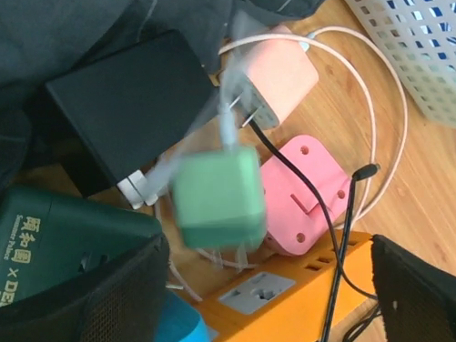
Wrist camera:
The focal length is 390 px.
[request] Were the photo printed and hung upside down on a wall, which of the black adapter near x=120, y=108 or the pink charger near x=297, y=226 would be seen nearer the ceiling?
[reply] The pink charger.
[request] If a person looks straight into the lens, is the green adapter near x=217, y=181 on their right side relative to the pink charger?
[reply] Yes.
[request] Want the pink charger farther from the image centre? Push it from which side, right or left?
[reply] Left.
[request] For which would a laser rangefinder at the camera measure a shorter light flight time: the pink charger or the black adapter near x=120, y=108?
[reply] The black adapter.
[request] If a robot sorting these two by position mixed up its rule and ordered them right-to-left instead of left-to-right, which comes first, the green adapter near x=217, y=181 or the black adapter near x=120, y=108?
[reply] The green adapter.
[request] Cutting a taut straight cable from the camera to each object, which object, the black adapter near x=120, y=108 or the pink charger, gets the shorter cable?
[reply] The black adapter.
